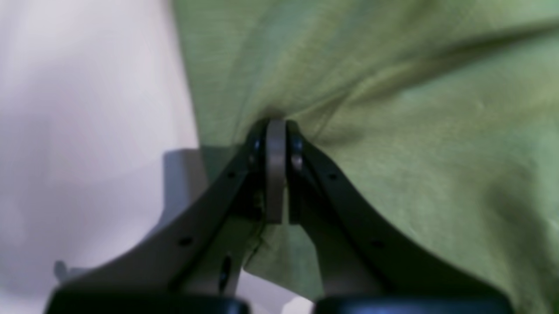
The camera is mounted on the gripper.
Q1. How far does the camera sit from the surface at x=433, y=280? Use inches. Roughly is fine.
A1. approximately 2 inches

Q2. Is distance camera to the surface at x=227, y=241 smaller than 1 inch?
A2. nope

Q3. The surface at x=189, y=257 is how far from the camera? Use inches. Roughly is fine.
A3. approximately 2 inches

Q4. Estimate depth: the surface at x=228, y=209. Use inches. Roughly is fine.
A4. approximately 3 inches

